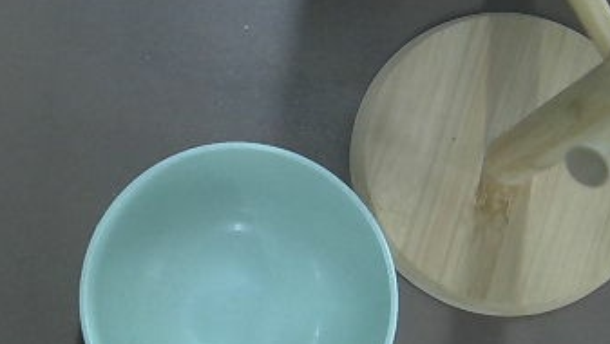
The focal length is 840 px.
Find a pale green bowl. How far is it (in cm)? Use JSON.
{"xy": [239, 288], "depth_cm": 40.2}
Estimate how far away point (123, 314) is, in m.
0.382
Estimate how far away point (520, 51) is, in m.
0.415
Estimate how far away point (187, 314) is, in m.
0.400
